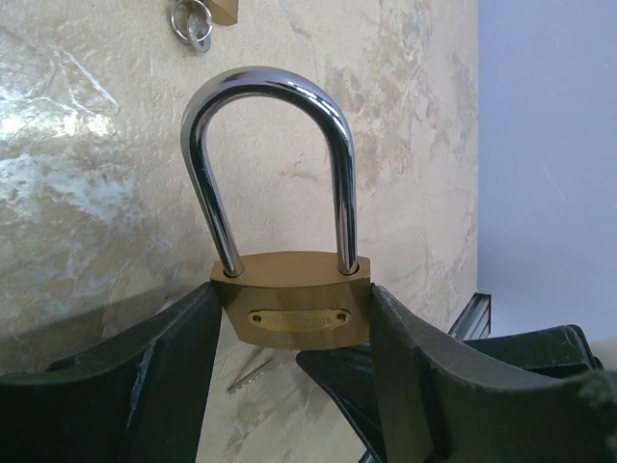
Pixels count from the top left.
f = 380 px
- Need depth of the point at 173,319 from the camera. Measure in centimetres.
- 10.5 cm
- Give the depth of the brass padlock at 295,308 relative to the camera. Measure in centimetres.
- 13.2 cm
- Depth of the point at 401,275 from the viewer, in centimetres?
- 34.6 cm
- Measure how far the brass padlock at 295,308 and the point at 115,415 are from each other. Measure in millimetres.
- 71 mm
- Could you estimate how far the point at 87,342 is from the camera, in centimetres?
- 12.7 cm
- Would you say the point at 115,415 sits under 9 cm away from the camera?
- Yep
